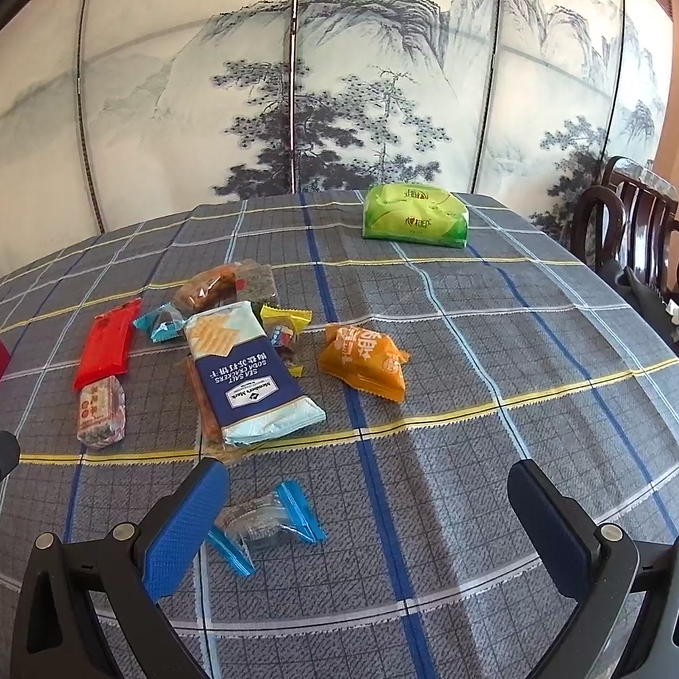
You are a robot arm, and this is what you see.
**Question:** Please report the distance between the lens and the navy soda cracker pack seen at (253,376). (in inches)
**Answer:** about 7.6 inches

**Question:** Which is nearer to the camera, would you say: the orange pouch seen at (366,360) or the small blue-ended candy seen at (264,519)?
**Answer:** the small blue-ended candy

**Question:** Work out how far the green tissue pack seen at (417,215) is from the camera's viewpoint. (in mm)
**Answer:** about 381 millimeters

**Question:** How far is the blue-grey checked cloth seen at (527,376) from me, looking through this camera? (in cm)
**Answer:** about 24.7 centimeters

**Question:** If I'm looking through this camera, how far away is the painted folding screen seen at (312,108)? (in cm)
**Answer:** about 53.5 centimeters

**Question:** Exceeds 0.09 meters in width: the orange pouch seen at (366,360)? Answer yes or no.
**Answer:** no

